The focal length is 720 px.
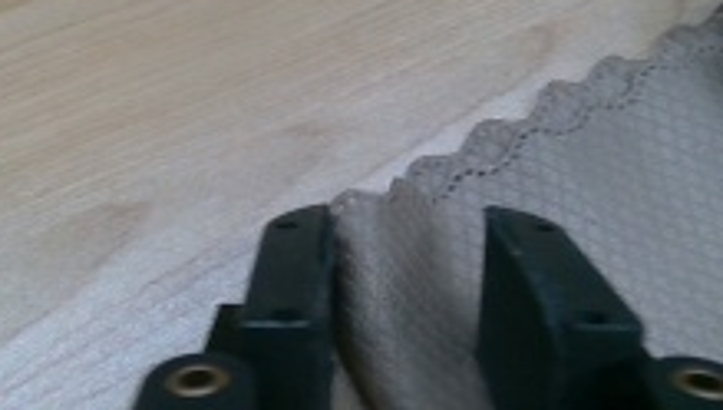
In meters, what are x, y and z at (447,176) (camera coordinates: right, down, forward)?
(0.013, -0.004, 0.108)

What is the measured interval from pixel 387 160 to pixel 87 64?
0.06 meters

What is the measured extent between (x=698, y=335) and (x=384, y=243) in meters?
0.04

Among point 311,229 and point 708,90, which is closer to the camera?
point 311,229

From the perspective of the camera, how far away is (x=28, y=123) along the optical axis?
0.12 m

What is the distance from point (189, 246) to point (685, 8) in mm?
106

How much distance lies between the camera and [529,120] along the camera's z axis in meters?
0.12

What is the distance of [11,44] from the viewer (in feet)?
0.43

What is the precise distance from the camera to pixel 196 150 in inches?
4.89

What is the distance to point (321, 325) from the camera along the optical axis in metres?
0.07

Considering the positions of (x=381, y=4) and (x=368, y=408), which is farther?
(x=381, y=4)

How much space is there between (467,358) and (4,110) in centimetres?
9.1

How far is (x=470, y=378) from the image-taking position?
0.09m

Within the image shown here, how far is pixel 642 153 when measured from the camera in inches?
4.49

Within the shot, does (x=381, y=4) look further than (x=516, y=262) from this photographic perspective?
Yes

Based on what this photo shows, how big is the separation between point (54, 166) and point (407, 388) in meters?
0.07

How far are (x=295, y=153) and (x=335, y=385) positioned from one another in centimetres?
4.6

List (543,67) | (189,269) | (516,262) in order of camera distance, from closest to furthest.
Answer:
(516,262) < (189,269) < (543,67)

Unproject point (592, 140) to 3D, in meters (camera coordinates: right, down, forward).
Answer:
(0.036, -0.010, 0.115)

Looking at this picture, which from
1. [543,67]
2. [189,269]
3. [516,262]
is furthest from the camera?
[543,67]

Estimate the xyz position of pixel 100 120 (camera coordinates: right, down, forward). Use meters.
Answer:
(-0.046, -0.015, 0.126)

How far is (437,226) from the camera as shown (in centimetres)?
10.3

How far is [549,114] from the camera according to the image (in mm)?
116
